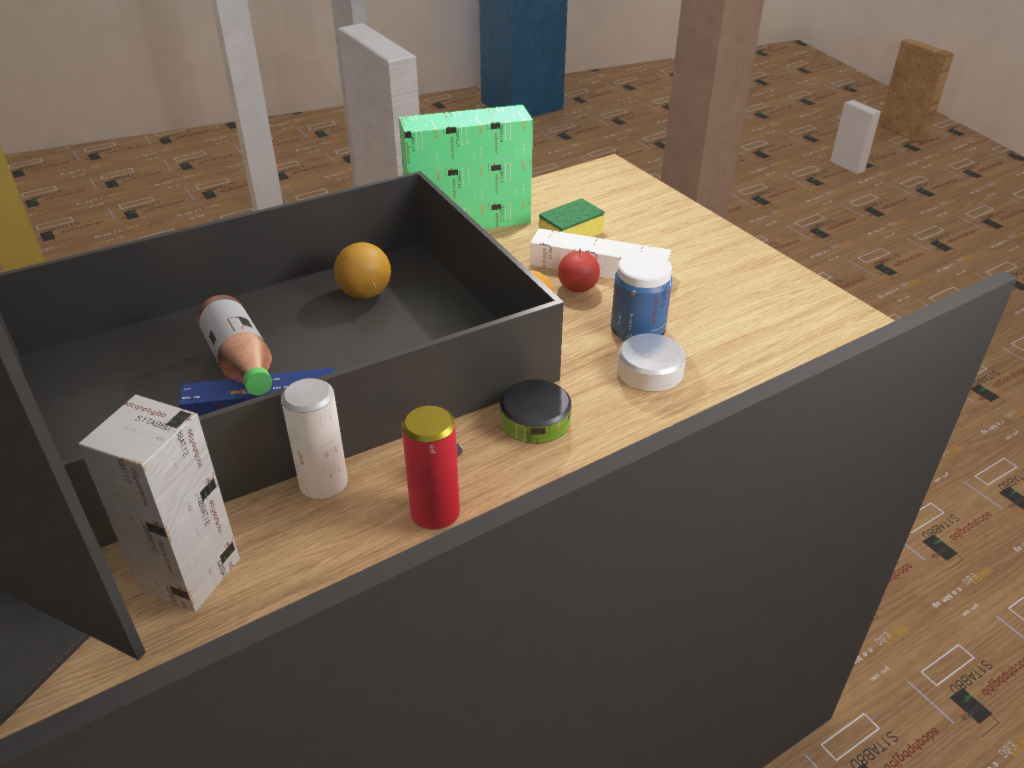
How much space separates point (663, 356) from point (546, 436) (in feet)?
0.645

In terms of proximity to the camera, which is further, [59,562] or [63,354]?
[63,354]

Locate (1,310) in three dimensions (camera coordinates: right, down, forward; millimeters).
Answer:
(-646, -93, 1131)

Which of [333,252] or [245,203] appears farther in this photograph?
[245,203]

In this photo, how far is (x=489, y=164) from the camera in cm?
137.0

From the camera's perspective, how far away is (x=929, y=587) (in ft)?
6.389

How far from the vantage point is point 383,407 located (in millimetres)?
1013

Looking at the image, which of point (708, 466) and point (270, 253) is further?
point (270, 253)

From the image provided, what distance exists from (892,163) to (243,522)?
131.73 inches

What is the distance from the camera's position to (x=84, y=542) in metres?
0.599

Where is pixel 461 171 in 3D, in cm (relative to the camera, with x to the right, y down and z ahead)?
(-7.7, -32.5, 136.5)

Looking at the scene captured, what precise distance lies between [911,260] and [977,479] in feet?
3.434

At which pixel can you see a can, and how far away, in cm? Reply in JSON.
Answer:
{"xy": [650, 362], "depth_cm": 111.1}

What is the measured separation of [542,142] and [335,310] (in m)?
2.653

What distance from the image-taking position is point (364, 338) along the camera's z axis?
47.37 inches

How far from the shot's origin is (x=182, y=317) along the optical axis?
1241 millimetres

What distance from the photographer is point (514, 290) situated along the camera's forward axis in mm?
1157

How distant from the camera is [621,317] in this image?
118.0 centimetres
